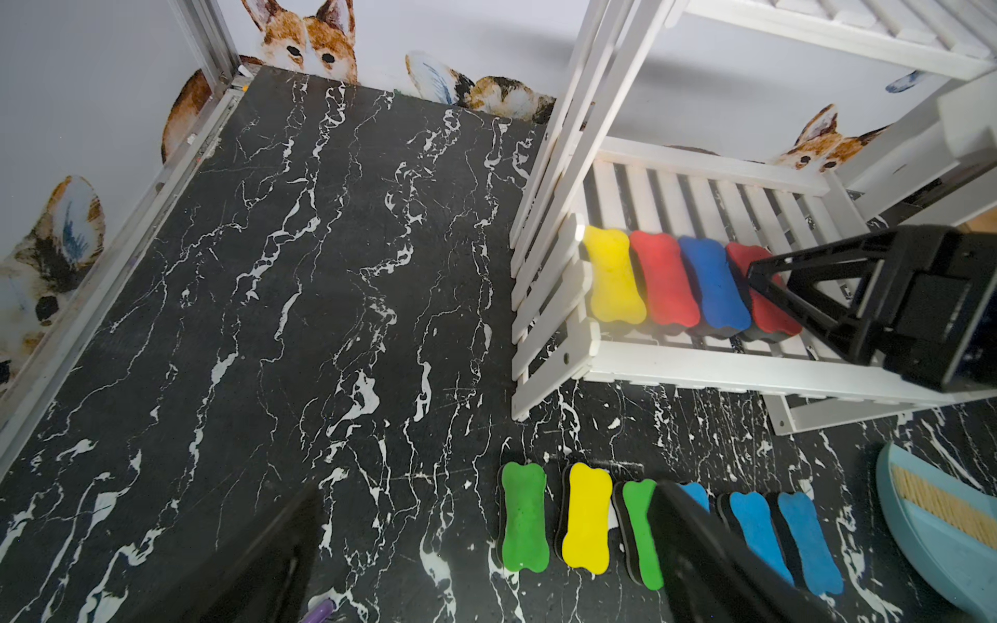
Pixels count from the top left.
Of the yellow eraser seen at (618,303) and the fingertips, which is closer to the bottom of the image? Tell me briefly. The fingertips are nearer the bottom of the image than the yellow eraser seen at (618,303).
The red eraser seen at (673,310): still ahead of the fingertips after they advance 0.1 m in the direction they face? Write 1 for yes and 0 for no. 1
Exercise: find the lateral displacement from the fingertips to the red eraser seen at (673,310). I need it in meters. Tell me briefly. Approximately 0.119 m to the right.
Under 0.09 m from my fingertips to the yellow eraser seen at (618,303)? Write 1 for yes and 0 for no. 0
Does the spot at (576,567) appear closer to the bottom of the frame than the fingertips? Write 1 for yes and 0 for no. 1.
